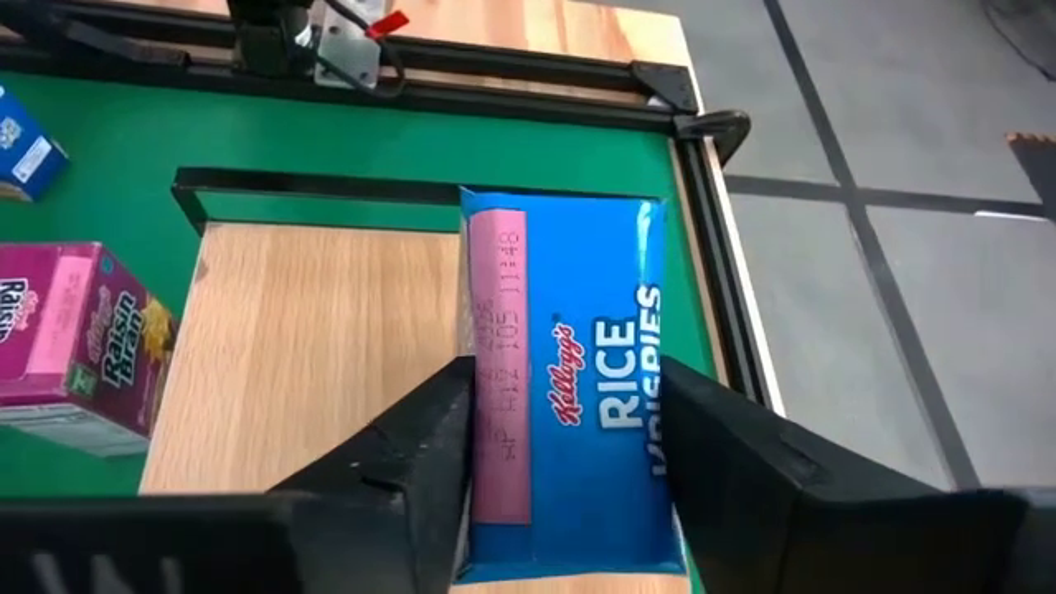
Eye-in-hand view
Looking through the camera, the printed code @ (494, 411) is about 9.1 cm away.
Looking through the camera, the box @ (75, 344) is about 22.3 cm away.
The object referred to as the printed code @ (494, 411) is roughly 5.4 cm long.
